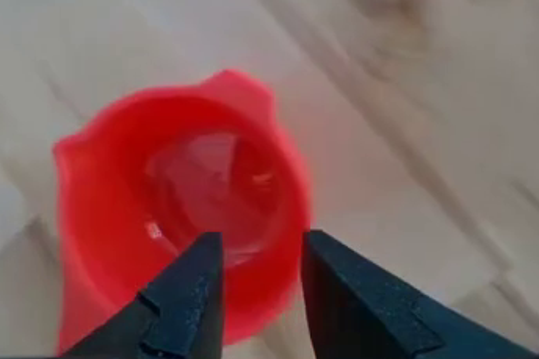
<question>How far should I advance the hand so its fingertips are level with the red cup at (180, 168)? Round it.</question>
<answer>7 cm.</answer>
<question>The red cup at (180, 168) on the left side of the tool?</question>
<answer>Yes.</answer>
